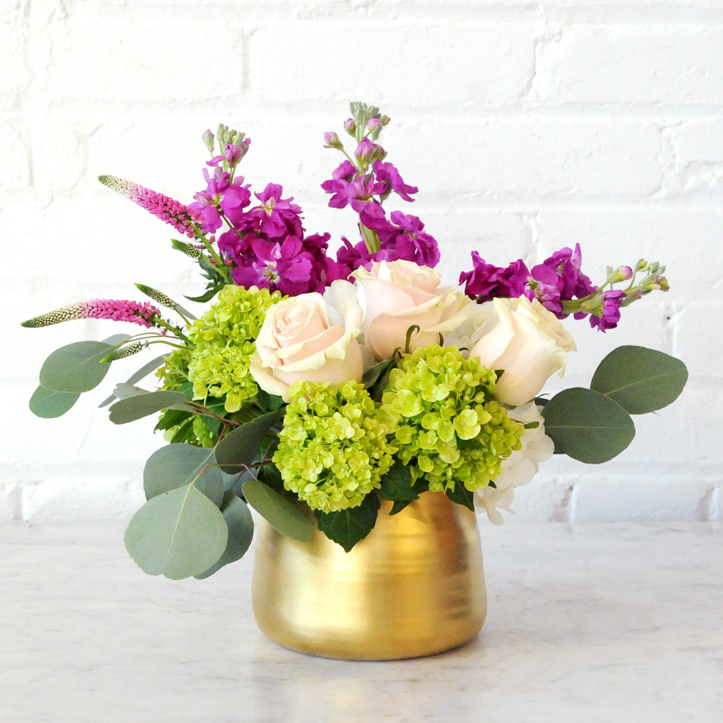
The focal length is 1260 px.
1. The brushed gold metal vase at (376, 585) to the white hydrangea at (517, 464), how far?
103mm
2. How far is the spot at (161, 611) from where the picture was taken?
820mm
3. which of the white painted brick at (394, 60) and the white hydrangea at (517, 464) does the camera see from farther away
the white painted brick
